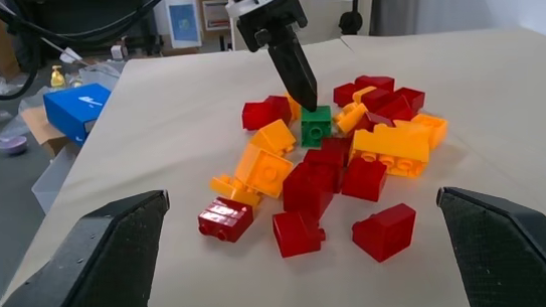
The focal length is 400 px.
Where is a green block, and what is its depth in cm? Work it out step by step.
Pixel: (316, 122)
Endpoints: (302, 126), (331, 126)
Size in pixels = 331 − 302 = 29 px
Actual size ≈ 2.8 cm
Distance from the camera = focal length × actual size / size in pixels = 400 × 2.8 / 29 = 38.6 cm
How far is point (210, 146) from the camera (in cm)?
41.3
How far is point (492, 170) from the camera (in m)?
0.352
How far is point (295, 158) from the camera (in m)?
0.386
